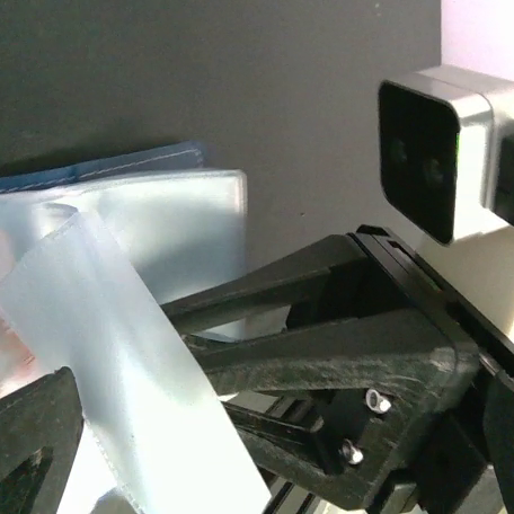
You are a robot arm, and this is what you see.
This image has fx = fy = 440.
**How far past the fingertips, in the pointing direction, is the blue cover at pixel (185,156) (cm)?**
9.3 cm

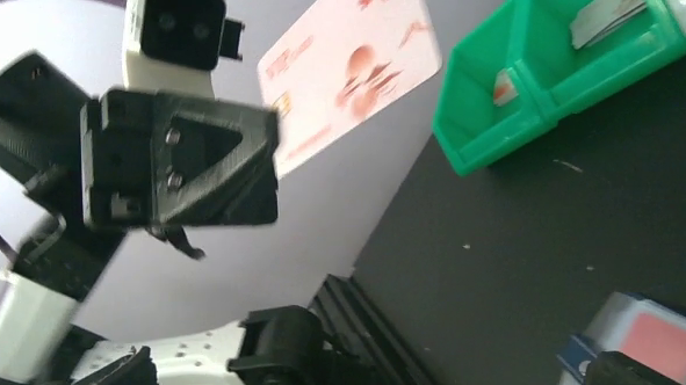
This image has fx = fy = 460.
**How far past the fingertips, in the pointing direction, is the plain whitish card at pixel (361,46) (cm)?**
8.5 cm

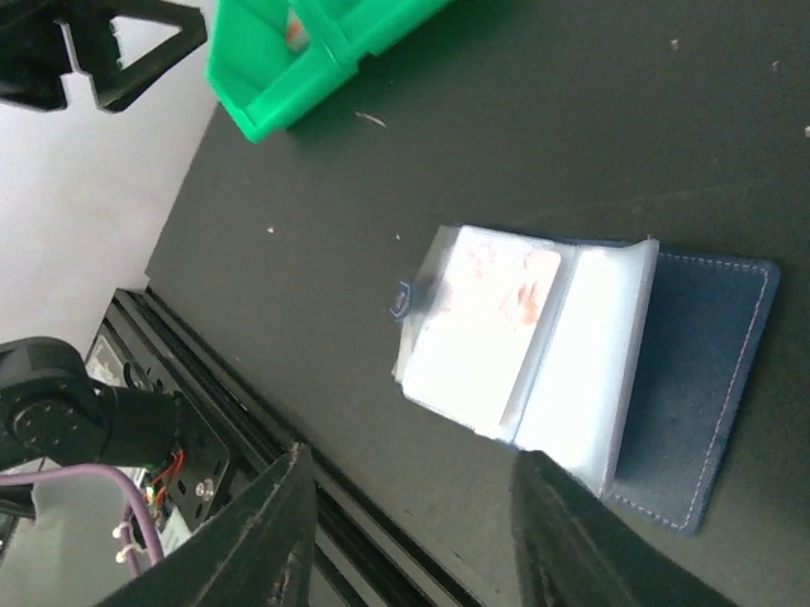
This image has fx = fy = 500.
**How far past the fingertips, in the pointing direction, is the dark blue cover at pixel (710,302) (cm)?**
10.3 cm

